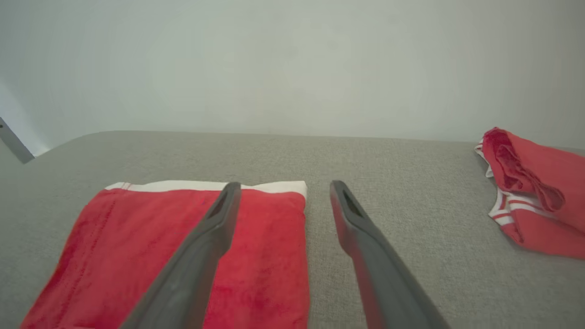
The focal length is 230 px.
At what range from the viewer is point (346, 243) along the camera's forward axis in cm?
8.7

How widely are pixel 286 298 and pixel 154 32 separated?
62.4cm

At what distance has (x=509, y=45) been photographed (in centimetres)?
37.1

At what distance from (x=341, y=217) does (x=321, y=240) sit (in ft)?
0.406

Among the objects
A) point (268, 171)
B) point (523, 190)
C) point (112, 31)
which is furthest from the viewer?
point (112, 31)

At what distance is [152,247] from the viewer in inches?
6.18

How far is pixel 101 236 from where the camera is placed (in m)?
0.161

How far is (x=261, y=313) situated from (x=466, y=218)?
0.681ft

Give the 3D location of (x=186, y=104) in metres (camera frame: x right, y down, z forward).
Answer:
(-0.279, -0.202, 0.585)

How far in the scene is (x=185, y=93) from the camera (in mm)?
568

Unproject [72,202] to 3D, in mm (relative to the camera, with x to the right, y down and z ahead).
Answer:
(-274, 26, 269)

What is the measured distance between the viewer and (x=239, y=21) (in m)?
0.449

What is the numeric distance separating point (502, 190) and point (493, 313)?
14.5 centimetres

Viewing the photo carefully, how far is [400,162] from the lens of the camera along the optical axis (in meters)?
0.304

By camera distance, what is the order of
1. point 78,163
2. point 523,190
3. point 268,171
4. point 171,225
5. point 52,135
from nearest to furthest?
1. point 171,225
2. point 523,190
3. point 268,171
4. point 78,163
5. point 52,135

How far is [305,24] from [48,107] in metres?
0.882

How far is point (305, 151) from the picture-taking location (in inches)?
13.70

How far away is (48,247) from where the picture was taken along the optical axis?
8.54 inches

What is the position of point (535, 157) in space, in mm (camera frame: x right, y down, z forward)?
(255, -25, 226)

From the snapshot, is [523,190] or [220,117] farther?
[220,117]

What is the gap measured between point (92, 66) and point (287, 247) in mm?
767

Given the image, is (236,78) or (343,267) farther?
(236,78)

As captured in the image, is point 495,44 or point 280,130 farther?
point 280,130
